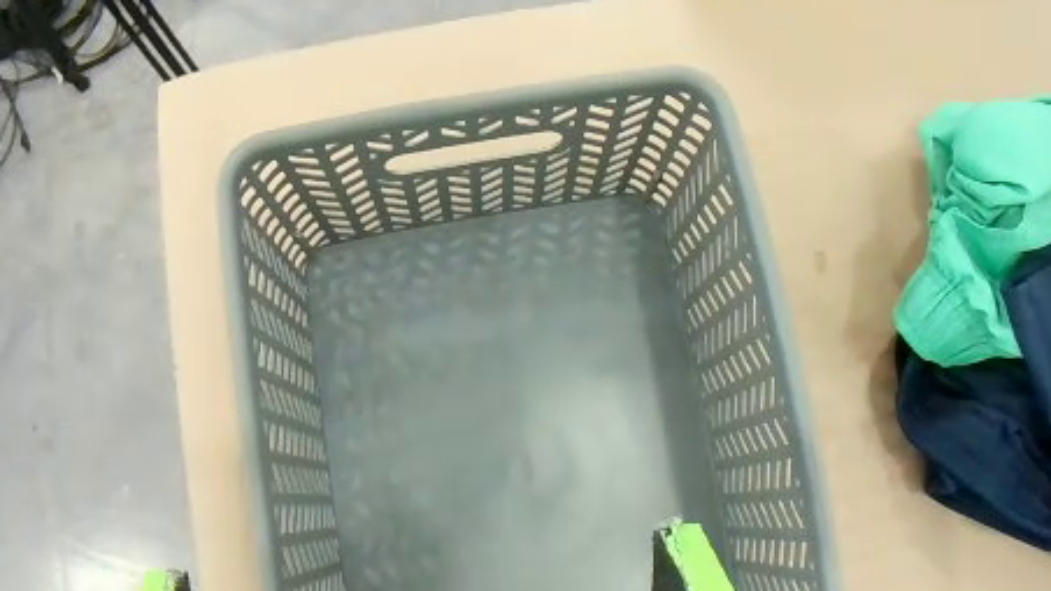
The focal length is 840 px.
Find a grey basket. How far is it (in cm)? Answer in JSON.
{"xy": [517, 343], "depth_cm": 44.6}
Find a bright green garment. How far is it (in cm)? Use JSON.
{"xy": [1007, 161], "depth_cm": 34.7}
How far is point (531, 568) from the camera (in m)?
0.421
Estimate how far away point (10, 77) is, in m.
1.521
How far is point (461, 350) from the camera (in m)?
0.447
